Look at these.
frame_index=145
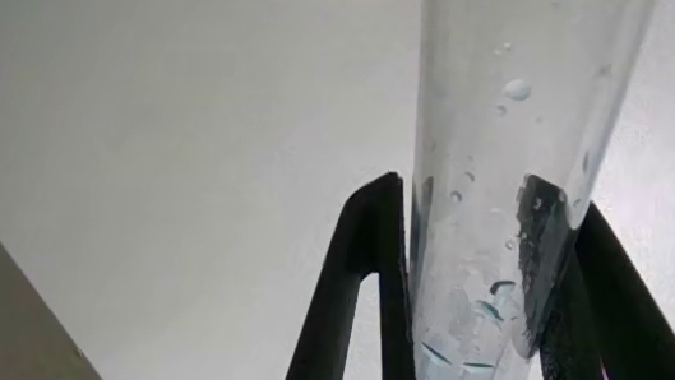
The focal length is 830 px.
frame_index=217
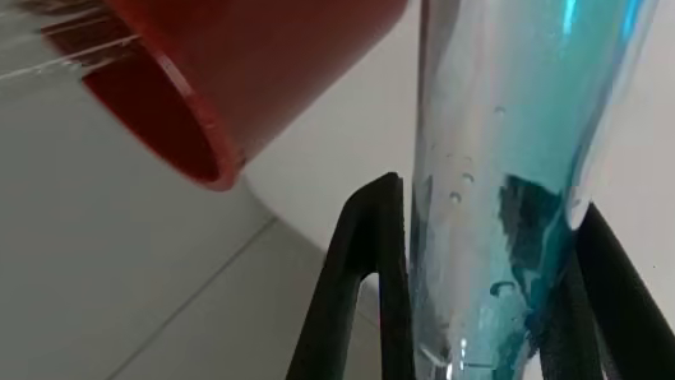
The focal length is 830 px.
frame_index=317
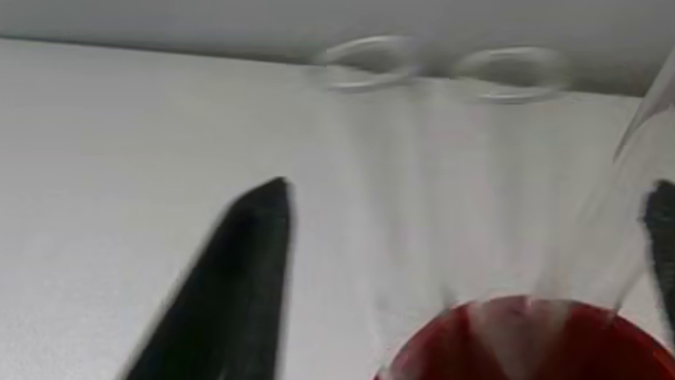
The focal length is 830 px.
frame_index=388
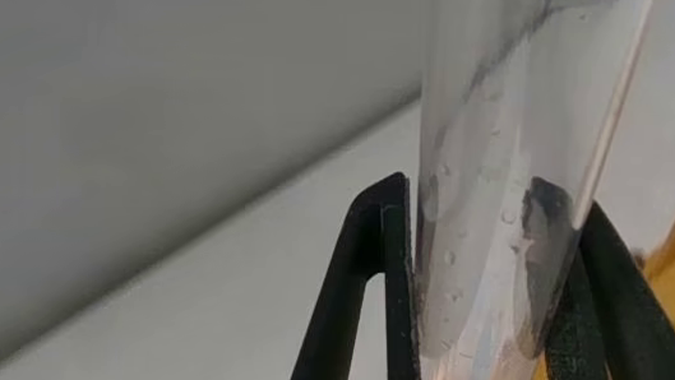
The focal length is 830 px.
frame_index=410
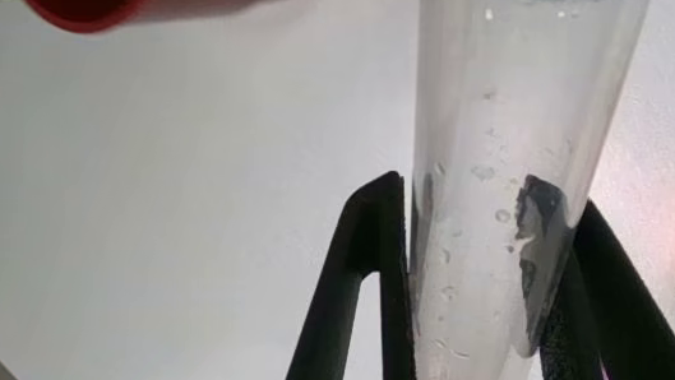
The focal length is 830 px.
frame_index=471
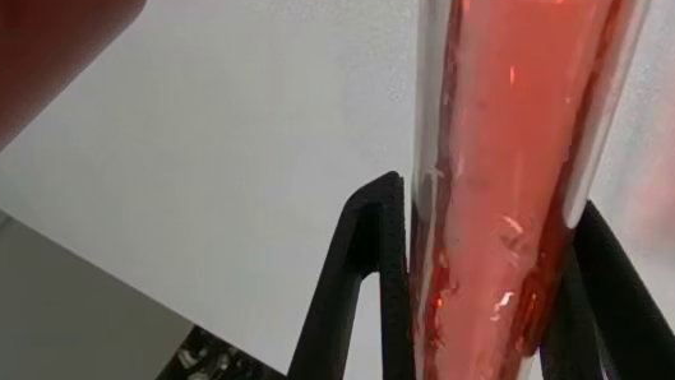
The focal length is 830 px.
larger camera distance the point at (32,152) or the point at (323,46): the point at (32,152)
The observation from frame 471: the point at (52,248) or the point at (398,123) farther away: the point at (52,248)
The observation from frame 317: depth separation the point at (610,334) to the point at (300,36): 6.8 inches
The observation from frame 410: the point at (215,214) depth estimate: 14.9 inches
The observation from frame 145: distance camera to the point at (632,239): 11.0 inches
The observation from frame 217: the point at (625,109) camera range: 8.6 inches
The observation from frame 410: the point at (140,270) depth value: 16.3 inches
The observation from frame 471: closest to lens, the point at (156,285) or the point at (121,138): the point at (121,138)
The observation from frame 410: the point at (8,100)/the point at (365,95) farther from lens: the point at (8,100)
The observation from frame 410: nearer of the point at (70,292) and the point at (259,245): the point at (259,245)
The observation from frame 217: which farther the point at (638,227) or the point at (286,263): the point at (286,263)
